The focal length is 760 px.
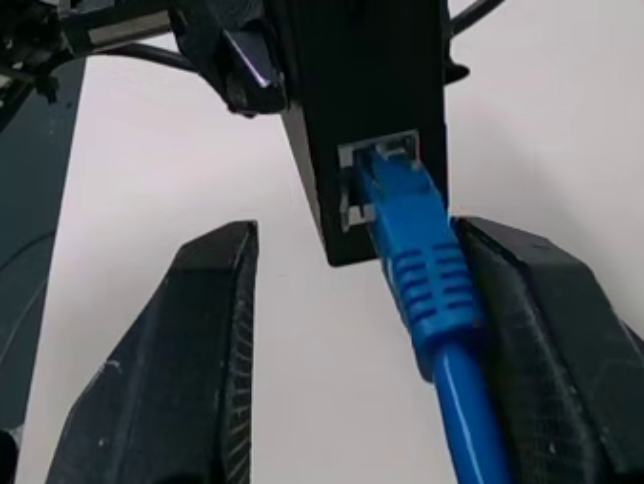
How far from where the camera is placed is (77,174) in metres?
0.48

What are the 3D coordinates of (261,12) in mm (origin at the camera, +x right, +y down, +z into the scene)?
(-10, -38, 120)

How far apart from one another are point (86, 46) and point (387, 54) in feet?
0.29

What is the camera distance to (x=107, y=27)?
16.4 cm

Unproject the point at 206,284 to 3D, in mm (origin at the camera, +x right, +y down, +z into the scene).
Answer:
(-12, 4, 76)

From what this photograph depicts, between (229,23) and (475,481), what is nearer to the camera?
(475,481)

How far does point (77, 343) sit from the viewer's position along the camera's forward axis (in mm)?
381

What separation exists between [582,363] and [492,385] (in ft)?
0.06

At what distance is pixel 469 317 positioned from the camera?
0.08 m

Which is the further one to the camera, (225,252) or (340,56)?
(340,56)

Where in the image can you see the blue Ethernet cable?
(431, 271)

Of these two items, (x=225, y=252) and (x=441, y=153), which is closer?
(x=225, y=252)

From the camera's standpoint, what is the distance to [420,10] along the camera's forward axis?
107 mm

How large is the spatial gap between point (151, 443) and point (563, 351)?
36 millimetres

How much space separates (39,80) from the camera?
0.27 m

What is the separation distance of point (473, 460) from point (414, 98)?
5.8cm

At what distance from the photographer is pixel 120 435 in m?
0.06

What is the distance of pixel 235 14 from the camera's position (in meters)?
0.12
